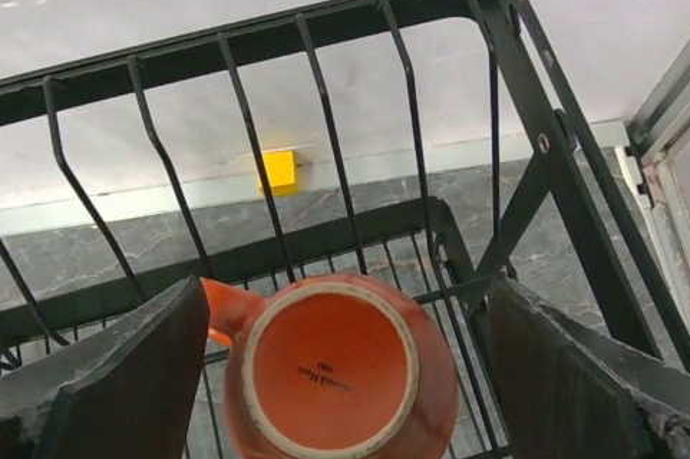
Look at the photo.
If the camera may only move in a straight line, which of the small yellow block seen at x=286, y=177 or the orange mug is the shorter trip to bump?
the orange mug
Is the claim 'the small yellow block seen at x=286, y=177 is nearer the camera than the orange mug' true?
no
If the small yellow block seen at x=286, y=177 were removed, would the number of items to the left of the gripper, from the camera's view, go down?
yes
